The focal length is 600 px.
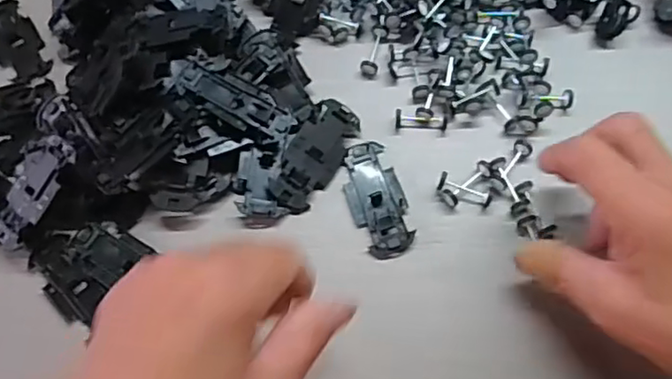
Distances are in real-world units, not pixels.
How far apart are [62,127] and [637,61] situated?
33.8cm

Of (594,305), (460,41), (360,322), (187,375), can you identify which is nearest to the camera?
(187,375)

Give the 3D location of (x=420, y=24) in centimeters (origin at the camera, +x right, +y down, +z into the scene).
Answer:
(5.0, -9.8, 36.1)

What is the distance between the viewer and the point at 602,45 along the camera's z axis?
1.204 feet

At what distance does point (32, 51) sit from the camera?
381 mm

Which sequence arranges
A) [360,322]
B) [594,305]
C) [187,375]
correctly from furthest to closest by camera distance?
[360,322] > [594,305] > [187,375]

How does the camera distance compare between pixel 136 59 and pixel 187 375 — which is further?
pixel 136 59

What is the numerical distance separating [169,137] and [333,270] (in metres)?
0.113

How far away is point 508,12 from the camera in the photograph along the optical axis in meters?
0.368

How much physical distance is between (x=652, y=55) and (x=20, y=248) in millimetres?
381

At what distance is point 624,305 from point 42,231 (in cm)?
28.9

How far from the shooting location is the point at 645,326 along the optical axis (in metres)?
0.241

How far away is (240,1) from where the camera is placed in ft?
1.269

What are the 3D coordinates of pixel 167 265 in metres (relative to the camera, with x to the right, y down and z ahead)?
(-0.060, 0.027, 0.215)

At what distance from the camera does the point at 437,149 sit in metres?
0.348

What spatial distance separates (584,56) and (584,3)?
0.033 meters

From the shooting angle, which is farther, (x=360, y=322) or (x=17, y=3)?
(x=17, y=3)

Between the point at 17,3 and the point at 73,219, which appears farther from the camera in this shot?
the point at 17,3

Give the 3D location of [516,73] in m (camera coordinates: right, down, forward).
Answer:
(0.106, -0.067, 0.353)

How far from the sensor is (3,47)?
0.384 m

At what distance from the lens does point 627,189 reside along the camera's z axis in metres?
0.246

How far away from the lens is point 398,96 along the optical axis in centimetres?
36.1
